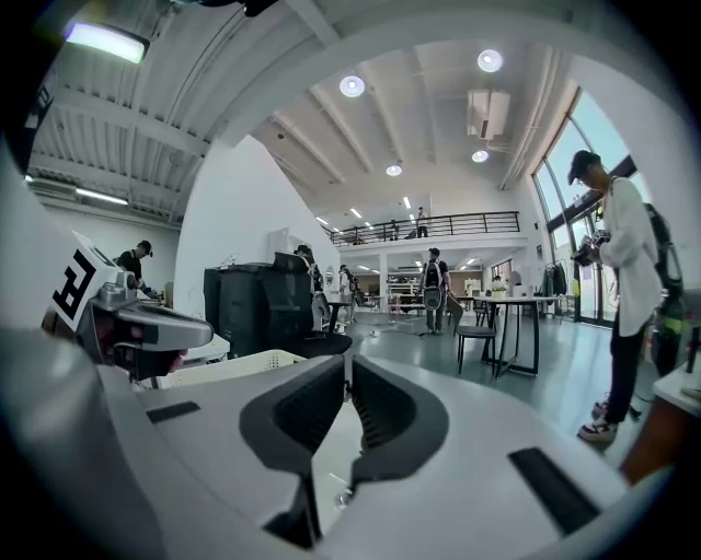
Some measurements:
The surface at [477, 207] lies at roughly 480cm from the camera.
Going straight from the surface at [245, 141] to the surface at [486, 345] covers 467cm.
The distance between the lens and the surface at [486, 345] is 147cm.
Between the surface at [245, 141] and the surface at [303, 129], the one that lies farther from the camera is the surface at [303, 129].
In terms of distance to the camera, between the surface at [257, 221] and the surface at [495, 225] the larger belongs to the surface at [495, 225].
